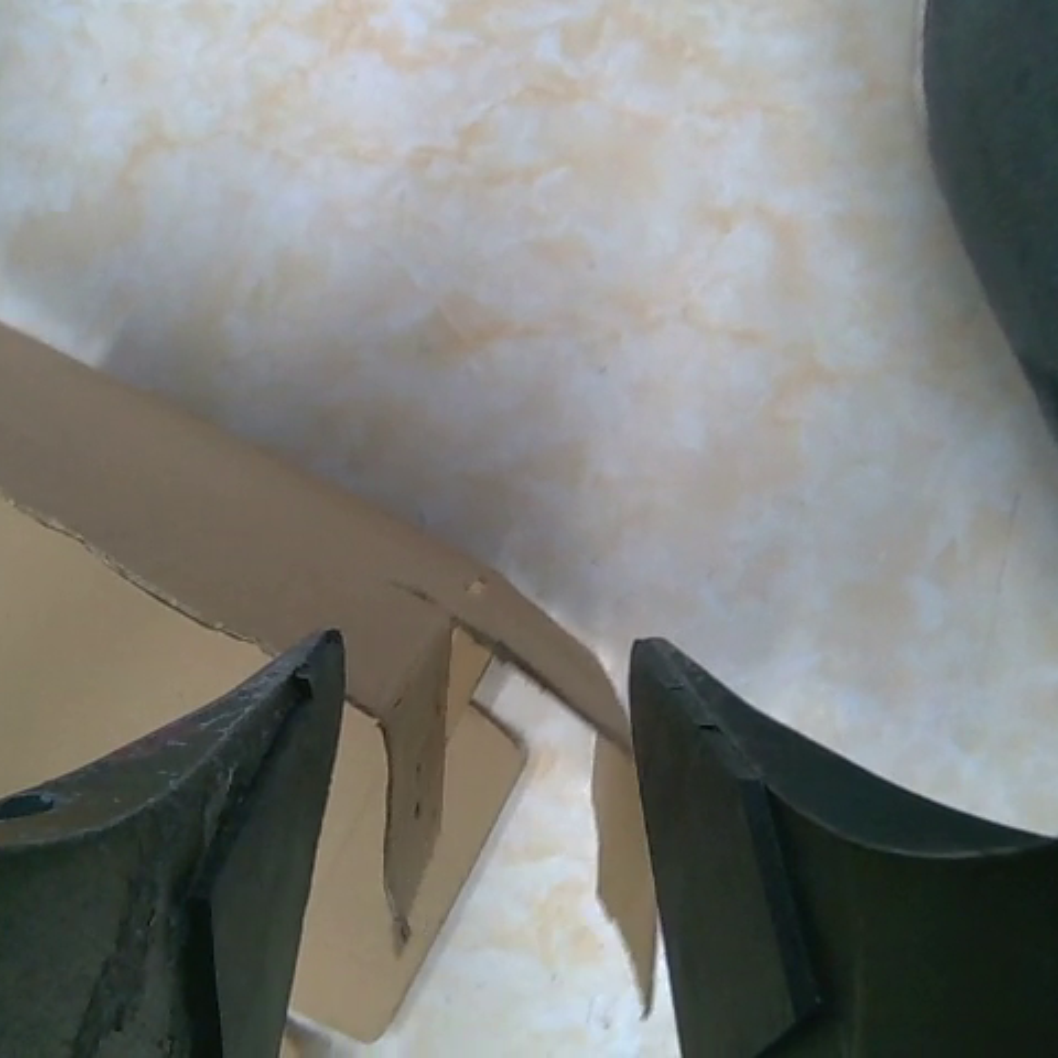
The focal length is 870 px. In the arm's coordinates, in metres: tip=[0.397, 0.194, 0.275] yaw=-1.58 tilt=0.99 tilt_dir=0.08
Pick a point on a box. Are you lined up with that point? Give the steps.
Box: pixel (45, 563)
Spot straight below the gripper: (554, 642)
Error right in the image: about -0.253 m
Error up in the image: about 0.037 m
Image right, in the arm's axes = (cos(yaw), sin(yaw)) = (cos(-1.58), sin(-1.58)) = (-0.009, -1.000)
Image up, in the arm's axes = (-sin(yaw), cos(yaw)) = (1.000, -0.009)
Move = error right * image right + error up * image up = -0.253 * (-0.009, -1.000) + 0.037 * (1.000, -0.009) = (0.039, 0.253) m
Target = tip + move = (0.397, 0.194) + (0.039, 0.253) = (0.436, 0.447) m
Distance to move = sqrt(0.039^2 + 0.253^2) = 0.256 m
Lined up (within 0.02 m)? 0.256 >= 0.02, so no
